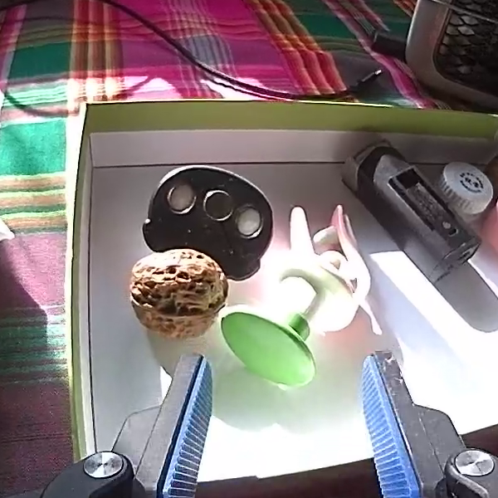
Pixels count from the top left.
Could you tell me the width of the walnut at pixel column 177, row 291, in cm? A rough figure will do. 3
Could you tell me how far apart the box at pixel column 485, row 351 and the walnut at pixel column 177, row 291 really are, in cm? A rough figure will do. 12
